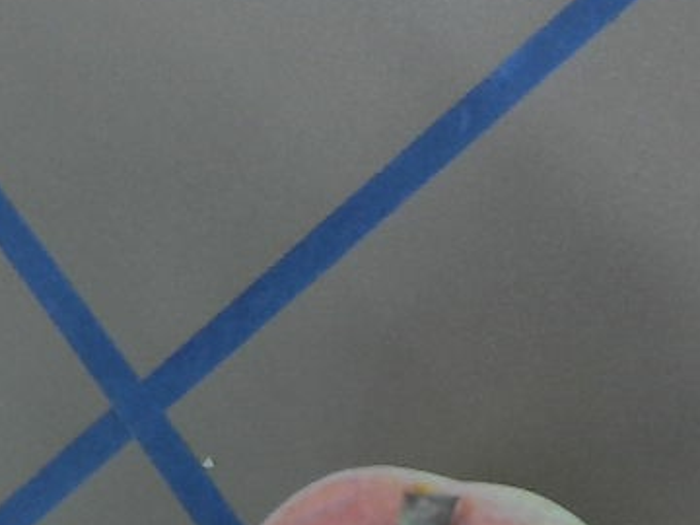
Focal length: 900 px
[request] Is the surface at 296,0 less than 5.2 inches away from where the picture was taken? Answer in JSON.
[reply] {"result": false}
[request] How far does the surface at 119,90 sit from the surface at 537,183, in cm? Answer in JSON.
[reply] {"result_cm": 11.3}
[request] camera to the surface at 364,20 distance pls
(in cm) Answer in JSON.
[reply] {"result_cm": 22.2}
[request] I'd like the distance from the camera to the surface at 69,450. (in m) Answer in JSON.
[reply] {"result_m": 0.236}
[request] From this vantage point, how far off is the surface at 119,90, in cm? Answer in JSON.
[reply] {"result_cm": 23.9}
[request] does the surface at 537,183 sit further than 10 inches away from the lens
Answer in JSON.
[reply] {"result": false}
